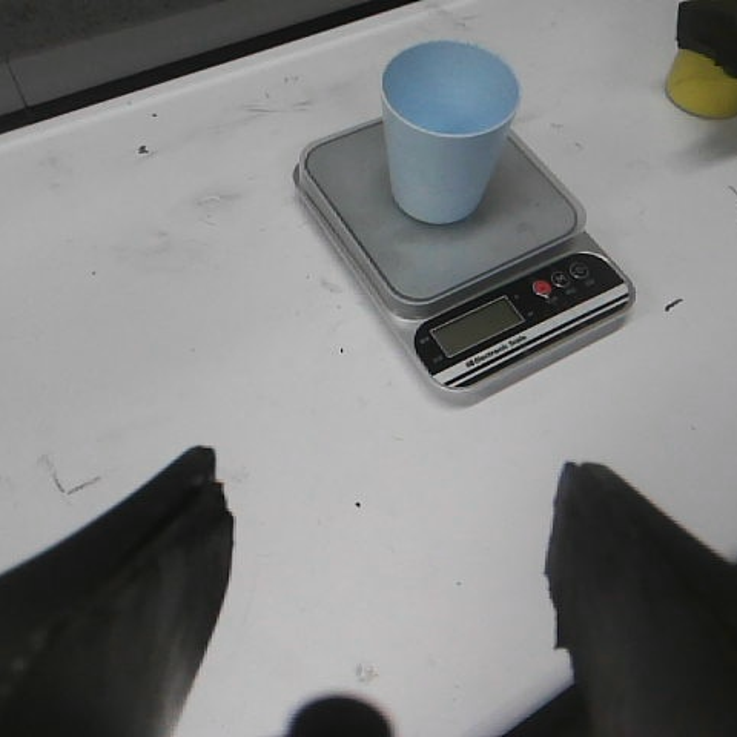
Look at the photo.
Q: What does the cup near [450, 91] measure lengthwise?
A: 9.9 centimetres
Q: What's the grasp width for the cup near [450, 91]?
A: 6.6 centimetres
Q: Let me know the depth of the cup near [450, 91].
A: 43.2 centimetres
